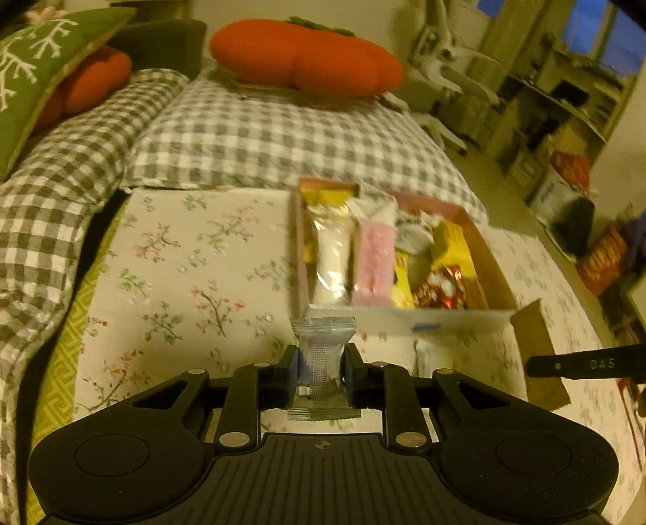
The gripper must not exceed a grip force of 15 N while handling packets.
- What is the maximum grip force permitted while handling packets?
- 15 N
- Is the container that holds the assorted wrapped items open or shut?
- The container is open.
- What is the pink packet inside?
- An open cardboard box
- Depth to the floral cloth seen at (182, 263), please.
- roughly 28.7 cm
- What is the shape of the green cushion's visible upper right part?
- It tapers to a pointed corner.
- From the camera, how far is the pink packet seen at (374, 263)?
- roughly 27.4 cm
